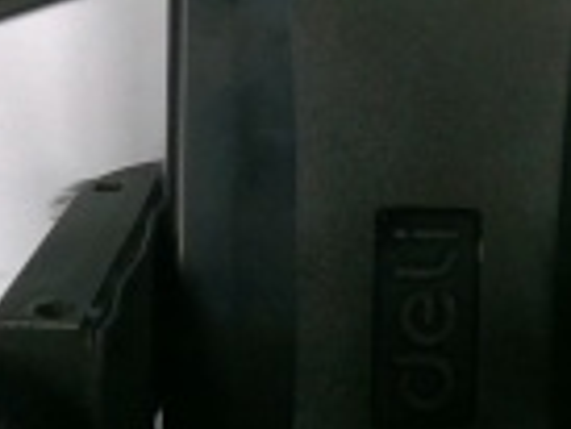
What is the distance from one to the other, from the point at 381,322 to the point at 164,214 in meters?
0.021

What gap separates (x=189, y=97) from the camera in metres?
0.077

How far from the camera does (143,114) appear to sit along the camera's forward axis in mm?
112

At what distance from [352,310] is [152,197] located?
0.023m

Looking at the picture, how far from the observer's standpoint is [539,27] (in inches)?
2.98

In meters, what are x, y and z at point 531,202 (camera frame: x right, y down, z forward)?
(0.021, -0.001, 0.077)

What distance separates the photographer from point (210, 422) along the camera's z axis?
0.258 ft

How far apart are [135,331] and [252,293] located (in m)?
0.011

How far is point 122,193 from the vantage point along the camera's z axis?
8.7cm

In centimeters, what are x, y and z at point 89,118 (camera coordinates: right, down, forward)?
(-2.4, -1.2, 11.2)

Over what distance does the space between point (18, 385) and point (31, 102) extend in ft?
0.180

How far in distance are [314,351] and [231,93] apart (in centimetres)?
2.3

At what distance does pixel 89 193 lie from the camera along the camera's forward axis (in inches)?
3.48

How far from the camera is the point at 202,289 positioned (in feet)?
0.256

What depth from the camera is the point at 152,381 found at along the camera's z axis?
7.8cm

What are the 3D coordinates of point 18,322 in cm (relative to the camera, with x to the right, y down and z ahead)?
(-1.8, 0.7, 6.3)

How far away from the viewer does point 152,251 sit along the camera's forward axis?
7.8cm

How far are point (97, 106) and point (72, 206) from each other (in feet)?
0.096
